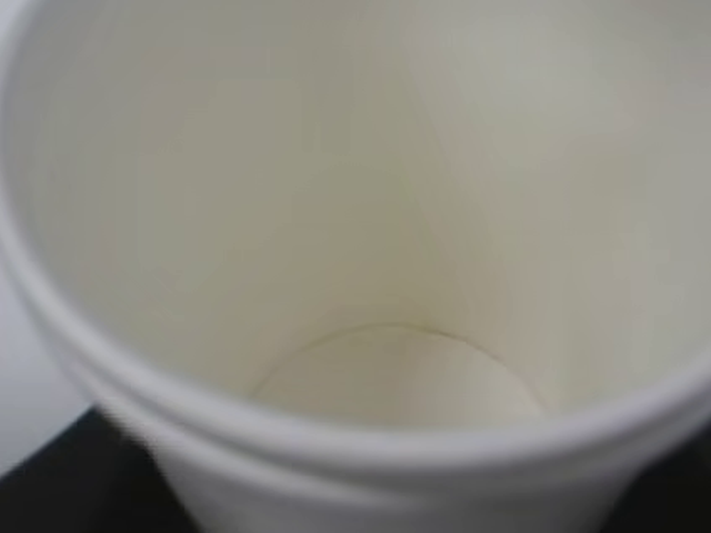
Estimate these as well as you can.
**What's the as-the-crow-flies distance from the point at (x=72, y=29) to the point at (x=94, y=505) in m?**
approximately 0.046 m

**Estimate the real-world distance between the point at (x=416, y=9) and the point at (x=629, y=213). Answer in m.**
approximately 0.039 m

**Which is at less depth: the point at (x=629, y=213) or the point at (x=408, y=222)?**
the point at (x=629, y=213)

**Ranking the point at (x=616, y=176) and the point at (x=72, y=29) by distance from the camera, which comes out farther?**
the point at (x=616, y=176)

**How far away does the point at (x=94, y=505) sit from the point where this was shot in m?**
approximately 0.078 m

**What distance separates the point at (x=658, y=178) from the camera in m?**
approximately 0.098 m

